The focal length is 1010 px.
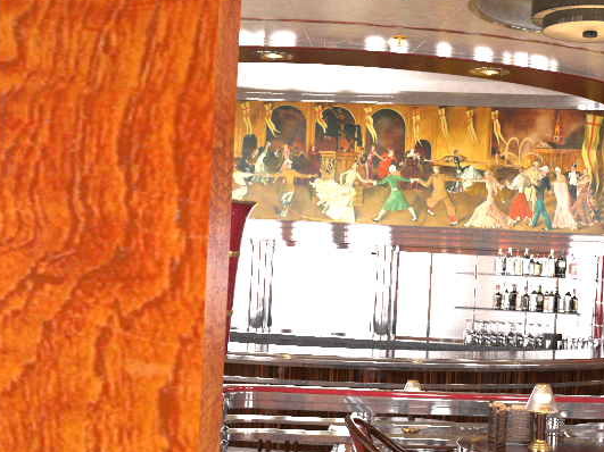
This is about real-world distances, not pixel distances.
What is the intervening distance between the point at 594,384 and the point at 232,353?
337 centimetres

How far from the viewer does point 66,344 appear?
1593 millimetres

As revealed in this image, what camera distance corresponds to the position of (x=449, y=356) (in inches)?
331

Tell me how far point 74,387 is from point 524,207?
9552mm

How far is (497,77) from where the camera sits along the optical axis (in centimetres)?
912

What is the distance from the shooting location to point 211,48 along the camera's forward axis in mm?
1593

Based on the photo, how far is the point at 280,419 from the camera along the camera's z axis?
420 centimetres

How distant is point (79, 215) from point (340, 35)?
674 cm

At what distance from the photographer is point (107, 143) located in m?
1.60

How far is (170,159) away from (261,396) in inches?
108

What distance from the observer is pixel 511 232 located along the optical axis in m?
10.7

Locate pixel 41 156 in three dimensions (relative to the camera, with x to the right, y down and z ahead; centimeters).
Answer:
(-40, -11, 161)

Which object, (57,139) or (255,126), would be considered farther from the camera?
(255,126)

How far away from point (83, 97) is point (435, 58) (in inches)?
280

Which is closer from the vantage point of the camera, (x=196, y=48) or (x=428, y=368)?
(x=196, y=48)

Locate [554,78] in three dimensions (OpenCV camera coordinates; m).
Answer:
(2.28, -1.33, 9.00)

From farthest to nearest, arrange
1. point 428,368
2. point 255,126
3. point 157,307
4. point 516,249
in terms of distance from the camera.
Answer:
point 255,126, point 516,249, point 428,368, point 157,307

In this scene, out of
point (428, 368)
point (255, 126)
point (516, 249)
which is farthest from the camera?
point (255, 126)

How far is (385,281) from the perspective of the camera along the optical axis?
1102cm

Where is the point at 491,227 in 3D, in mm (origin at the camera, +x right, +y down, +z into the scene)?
(2054, 17, 10790)

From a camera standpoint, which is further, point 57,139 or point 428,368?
point 428,368

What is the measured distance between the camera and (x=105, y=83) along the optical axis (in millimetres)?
1603

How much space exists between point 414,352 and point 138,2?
7.23 metres
